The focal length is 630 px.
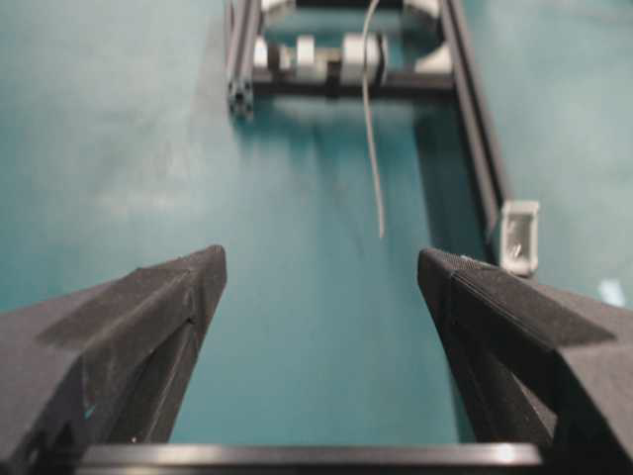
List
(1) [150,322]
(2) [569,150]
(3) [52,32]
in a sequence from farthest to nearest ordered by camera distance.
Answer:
(3) [52,32], (2) [569,150], (1) [150,322]

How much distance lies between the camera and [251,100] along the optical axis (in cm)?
47.2

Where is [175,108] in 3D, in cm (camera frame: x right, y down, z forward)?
(-10.1, -9.7, 48.8)

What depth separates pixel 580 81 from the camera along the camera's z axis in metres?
0.520

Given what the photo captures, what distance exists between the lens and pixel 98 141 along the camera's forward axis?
1.515 ft

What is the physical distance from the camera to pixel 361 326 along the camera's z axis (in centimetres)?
36.2

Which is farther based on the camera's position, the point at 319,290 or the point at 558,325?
the point at 319,290

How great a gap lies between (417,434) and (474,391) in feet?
0.665

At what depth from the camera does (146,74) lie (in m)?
0.516

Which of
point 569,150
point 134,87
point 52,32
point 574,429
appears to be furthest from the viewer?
point 52,32

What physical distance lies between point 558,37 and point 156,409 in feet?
1.809

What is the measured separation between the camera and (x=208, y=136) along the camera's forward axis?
18.42 inches

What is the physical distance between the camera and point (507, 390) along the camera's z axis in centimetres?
12.9

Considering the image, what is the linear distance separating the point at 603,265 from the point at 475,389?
0.304 meters

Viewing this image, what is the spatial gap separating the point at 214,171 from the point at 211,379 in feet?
0.529

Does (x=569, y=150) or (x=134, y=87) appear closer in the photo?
(x=569, y=150)

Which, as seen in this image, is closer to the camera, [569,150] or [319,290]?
[319,290]

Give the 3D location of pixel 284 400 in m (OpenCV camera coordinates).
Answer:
(-0.011, 0.088, 0.331)

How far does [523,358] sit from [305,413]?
0.241 metres

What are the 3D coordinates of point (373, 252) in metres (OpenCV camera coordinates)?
(0.042, 0.012, 0.397)

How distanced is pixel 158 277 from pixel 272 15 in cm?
45.0

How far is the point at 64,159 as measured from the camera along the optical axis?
1.470ft

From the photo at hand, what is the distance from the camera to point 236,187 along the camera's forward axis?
1.422ft
